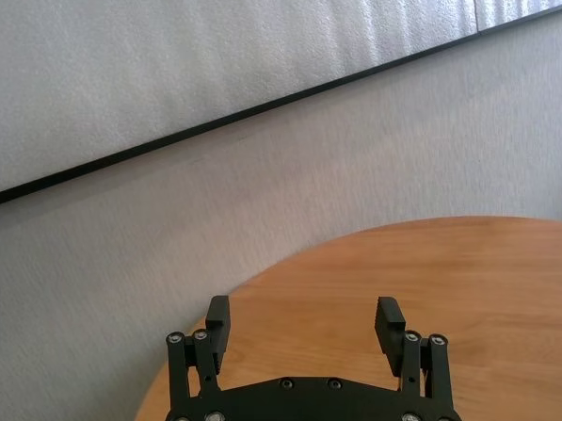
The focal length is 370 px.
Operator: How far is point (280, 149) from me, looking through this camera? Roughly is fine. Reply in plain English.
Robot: Point (280, 149) is at a depth of 0.59 meters.
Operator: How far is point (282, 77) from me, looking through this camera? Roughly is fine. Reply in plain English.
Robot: Point (282, 77) is at a depth of 0.55 meters.
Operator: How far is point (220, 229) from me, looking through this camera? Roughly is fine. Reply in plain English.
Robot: Point (220, 229) is at a depth of 0.55 meters.
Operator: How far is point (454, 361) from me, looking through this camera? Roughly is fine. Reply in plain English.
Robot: Point (454, 361) is at a depth of 0.33 meters.
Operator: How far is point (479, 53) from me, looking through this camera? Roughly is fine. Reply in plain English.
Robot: Point (479, 53) is at a depth of 0.84 meters.
